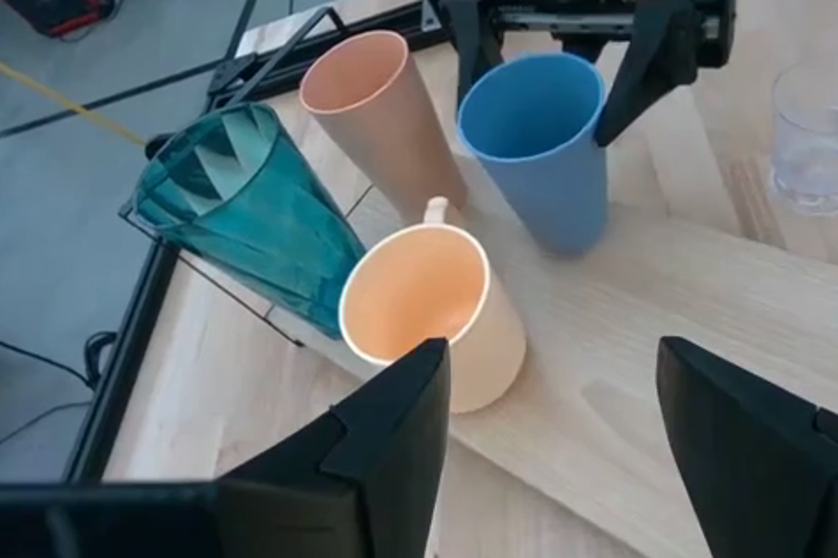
Q: If the camera image were accidentally flipped horizontally twice, which side of the gripper would the cream handled ceramic mug be on, right or left?
A) left B) right
A: A) left
Q: Turn the image upside down: which of the cream handled ceramic mug or the blue cup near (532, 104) would now appear lower?
A) the blue cup B) the cream handled ceramic mug
A: A) the blue cup
